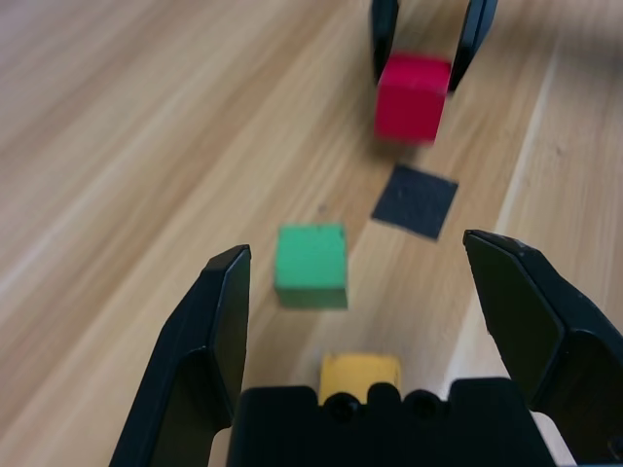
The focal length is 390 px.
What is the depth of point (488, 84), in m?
0.321
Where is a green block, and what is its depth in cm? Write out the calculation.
Pixel: (310, 268)
Opposite edges: (311, 225), (311, 306)
Size in the image = 306 − 225 = 81 px
Physical size ≈ 4.9 cm
Depth = focal length × physical size ÷ size in the image = 390 × 4.9 ÷ 81 = 23.6 cm
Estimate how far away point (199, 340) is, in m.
0.079
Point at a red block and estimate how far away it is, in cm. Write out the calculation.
Pixel: (414, 82)
Opposite edges: (403, 141), (418, 55)
Size in the image = √((418 − 403)² + (141 − 55)²) = 87 px
Physical size ≈ 5.4 cm
Depth = focal length × physical size ÷ size in the image = 390 × 5.4 ÷ 87 = 24.2 cm
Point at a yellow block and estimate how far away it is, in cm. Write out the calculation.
Pixel: (351, 374)
Opposite edges: (320, 378), (400, 378)
Size in the image = 400 − 320 = 80 px
Physical size ≈ 3.9 cm
Depth = focal length × physical size ÷ size in the image = 390 × 3.9 ÷ 80 = 19.0 cm
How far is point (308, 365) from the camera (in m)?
0.224
